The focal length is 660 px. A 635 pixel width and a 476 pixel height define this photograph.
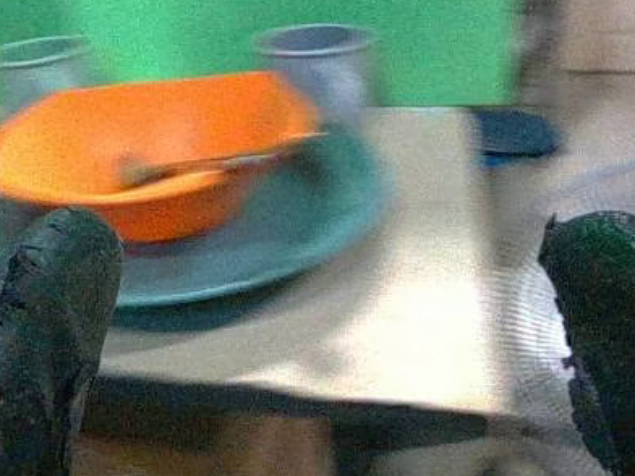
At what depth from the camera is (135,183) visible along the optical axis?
1.315 feet

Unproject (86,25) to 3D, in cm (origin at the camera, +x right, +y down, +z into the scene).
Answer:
(-20.5, -18.9, 56.2)

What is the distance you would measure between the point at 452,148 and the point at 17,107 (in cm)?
32.1

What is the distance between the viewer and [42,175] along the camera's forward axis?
14.68 inches

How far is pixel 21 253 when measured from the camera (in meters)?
0.076

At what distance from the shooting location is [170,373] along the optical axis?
0.930 feet

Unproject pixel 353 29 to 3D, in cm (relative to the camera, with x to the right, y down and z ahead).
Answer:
(2.7, -15.5, 47.9)

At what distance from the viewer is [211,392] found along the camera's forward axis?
0.918 ft

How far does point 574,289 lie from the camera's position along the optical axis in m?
0.093

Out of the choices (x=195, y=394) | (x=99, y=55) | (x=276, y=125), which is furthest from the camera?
(x=99, y=55)

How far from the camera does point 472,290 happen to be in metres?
0.332

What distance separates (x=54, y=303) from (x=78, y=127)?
0.370 meters

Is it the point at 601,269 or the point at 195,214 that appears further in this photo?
the point at 195,214

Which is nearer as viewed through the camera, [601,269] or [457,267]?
[601,269]

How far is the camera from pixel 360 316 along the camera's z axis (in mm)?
316

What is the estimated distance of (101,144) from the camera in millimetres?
419

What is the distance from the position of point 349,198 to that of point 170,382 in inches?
5.80

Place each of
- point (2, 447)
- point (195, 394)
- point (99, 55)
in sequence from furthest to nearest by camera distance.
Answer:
point (99, 55), point (195, 394), point (2, 447)

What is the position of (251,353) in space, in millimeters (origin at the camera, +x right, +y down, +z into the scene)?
(-29, 50, 292)

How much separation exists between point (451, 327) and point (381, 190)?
0.317ft

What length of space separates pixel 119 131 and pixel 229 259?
14.9cm

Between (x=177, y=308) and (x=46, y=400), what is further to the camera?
(x=177, y=308)

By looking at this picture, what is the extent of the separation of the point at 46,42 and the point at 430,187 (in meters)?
0.338
